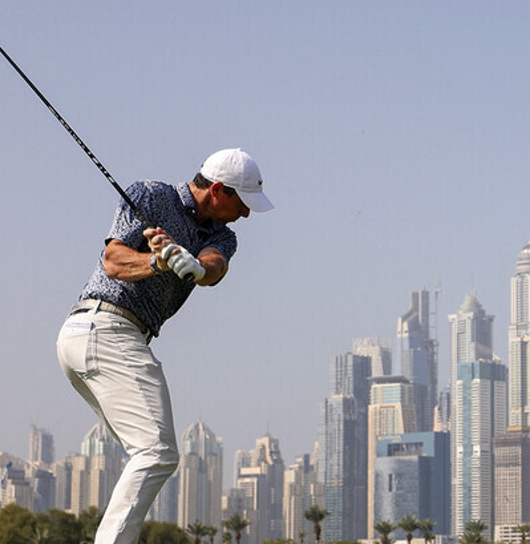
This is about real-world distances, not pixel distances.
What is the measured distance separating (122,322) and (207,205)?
2.94 ft

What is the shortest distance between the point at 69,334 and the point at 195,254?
0.89m

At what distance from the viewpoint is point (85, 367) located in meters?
7.22

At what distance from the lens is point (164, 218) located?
24.0 ft

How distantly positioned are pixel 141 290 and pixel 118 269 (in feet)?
0.74

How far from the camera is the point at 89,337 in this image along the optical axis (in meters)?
7.20

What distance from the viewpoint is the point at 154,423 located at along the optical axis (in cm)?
707

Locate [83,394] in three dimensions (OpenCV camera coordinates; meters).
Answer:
(-1.11, 0.74, 7.60)

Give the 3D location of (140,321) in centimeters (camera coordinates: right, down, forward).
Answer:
(-73, 29, 732)

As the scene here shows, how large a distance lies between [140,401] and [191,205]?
1.24 metres

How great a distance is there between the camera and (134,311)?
7284mm

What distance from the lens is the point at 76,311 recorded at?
24.4ft

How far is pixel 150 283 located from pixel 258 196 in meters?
0.87

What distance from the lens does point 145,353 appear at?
7.21 metres

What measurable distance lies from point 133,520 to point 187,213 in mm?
1845

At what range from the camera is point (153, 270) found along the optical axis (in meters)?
7.02

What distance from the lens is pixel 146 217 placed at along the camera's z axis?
23.8ft

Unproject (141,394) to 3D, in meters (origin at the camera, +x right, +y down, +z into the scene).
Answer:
(-0.70, 0.69, 7.10)
